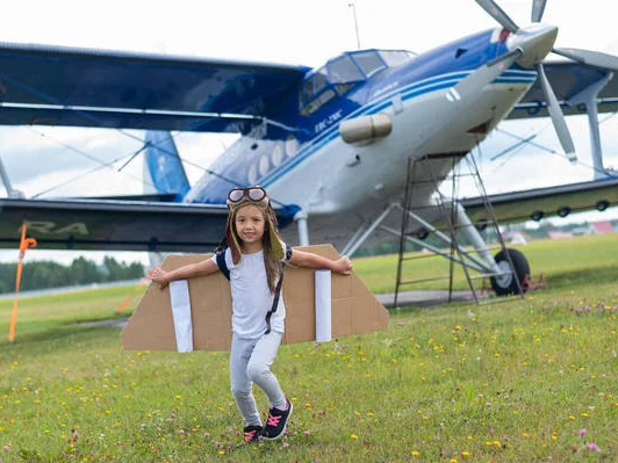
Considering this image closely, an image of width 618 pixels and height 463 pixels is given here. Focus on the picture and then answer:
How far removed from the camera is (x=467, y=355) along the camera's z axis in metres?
5.49

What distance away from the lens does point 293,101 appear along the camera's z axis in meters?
11.7

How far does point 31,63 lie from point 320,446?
916 centimetres

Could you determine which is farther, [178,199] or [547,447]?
[178,199]

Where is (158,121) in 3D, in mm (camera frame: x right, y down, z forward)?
(-2931, -2149, 13315)

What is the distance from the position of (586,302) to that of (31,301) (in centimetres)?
5116

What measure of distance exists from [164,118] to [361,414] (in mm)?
10163

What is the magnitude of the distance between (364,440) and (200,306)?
1.22m

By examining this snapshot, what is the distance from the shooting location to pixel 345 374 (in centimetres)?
547

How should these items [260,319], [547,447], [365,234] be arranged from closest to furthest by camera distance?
[547,447] → [260,319] → [365,234]

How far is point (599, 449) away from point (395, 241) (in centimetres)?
1000

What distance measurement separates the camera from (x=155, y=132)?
60.7ft

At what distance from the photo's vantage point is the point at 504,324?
677cm

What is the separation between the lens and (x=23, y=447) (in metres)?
4.06

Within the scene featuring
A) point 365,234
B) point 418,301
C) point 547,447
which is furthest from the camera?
point 418,301

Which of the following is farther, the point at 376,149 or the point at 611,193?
the point at 611,193

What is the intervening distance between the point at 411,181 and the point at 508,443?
24.2 feet

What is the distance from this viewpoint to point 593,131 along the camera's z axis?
1299 centimetres

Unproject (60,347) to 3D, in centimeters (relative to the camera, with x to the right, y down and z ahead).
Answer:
(-372, 174, 1024)

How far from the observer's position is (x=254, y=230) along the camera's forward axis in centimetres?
367

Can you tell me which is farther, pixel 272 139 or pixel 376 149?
pixel 272 139

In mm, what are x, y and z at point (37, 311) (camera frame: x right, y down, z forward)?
(-12247, 3619, 30761)

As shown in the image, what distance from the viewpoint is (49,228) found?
1194 cm
